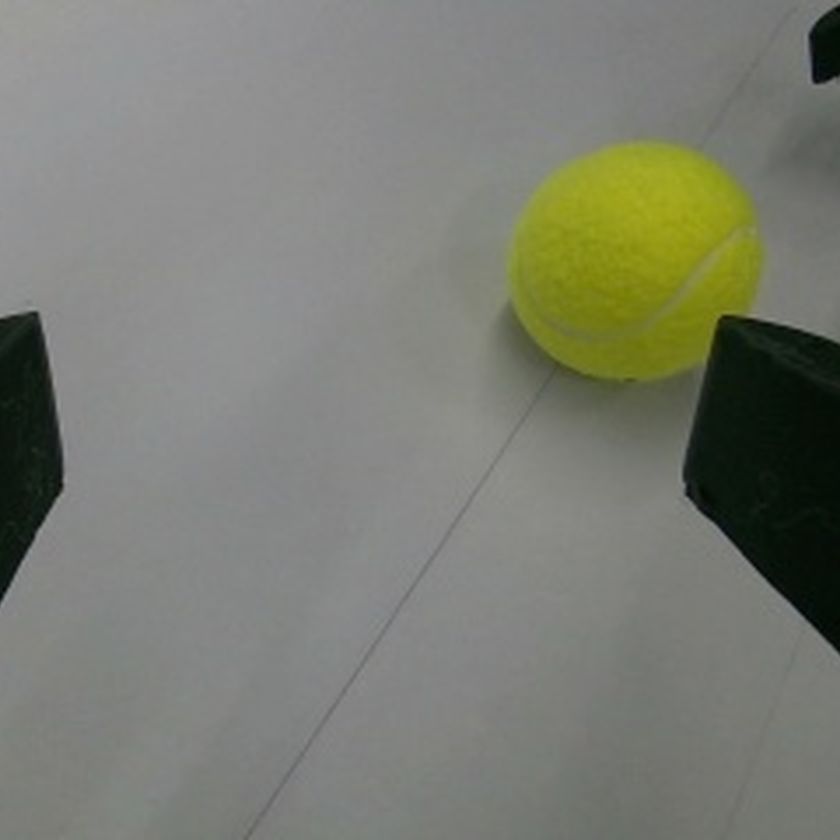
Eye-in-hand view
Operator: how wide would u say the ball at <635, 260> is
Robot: About 6.4 cm.
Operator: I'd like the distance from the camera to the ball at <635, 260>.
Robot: About 18.8 cm.
